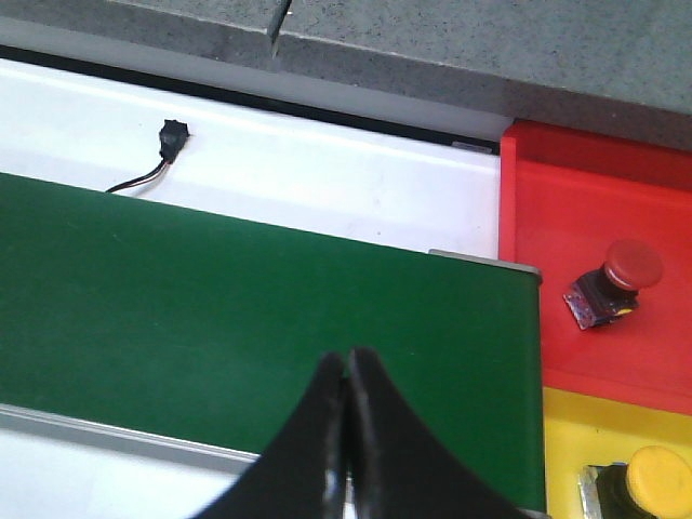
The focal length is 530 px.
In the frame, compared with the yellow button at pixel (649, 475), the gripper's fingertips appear higher.
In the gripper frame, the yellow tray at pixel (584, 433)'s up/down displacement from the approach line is 183 millimeters down.
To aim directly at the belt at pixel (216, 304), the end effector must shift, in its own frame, down.
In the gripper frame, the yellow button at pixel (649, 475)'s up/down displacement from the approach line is 147 millimeters down.
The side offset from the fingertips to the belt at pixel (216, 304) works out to 83 millimeters to the left.
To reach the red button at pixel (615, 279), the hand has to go right.
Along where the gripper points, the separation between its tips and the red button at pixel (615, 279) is 241 millimeters.
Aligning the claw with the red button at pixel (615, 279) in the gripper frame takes 183 millimeters to the right and 79 millimeters down.
